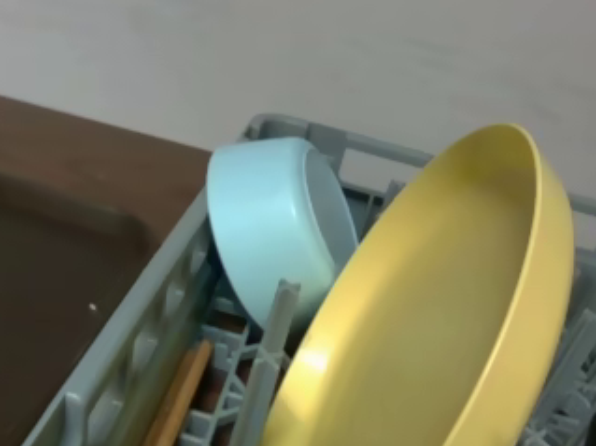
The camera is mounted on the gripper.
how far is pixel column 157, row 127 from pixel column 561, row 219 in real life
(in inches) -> 20.6 in
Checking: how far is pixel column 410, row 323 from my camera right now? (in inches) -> 10.7 in
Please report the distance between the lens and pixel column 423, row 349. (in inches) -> 10.0 in
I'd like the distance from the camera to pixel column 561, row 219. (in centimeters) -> 16.4 cm
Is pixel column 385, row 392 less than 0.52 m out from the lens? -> yep
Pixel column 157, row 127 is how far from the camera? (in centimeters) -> 62.9 cm
